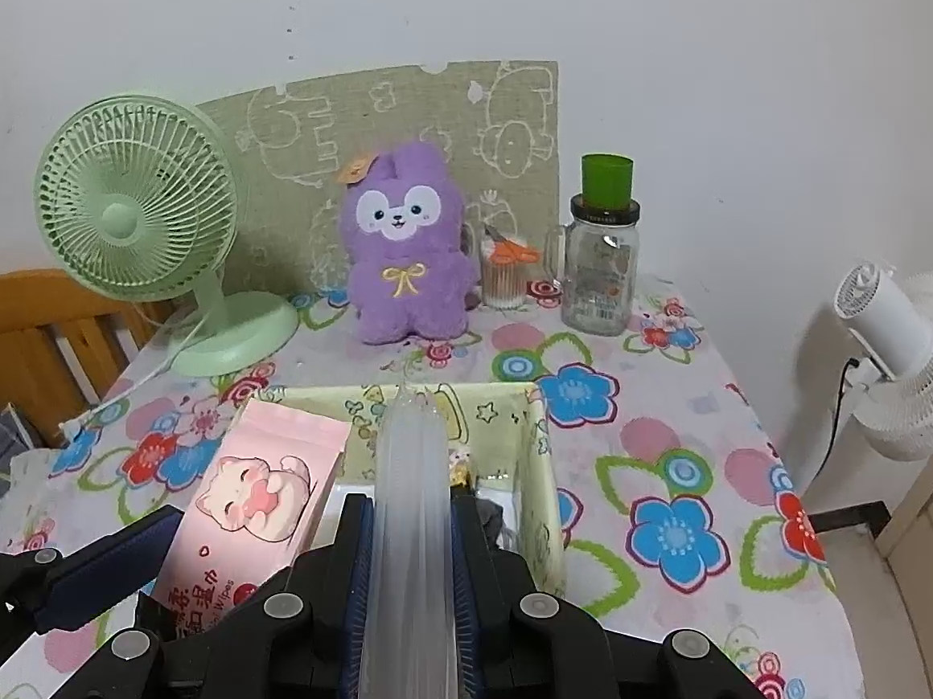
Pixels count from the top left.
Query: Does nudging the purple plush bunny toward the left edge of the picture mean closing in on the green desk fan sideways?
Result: yes
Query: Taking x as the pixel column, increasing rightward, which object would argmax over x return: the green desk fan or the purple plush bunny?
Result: the purple plush bunny
